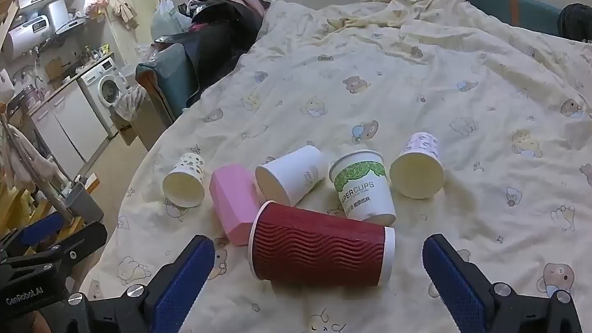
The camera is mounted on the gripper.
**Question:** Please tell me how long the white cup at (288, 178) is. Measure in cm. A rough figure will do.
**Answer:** Roughly 10 cm

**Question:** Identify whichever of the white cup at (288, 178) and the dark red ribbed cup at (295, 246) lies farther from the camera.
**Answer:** The white cup

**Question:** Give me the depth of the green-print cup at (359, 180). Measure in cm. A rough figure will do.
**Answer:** Roughly 28 cm

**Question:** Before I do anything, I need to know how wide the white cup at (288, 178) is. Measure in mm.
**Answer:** Roughly 58 mm

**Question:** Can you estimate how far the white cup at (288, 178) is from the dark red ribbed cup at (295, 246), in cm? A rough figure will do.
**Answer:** Roughly 11 cm

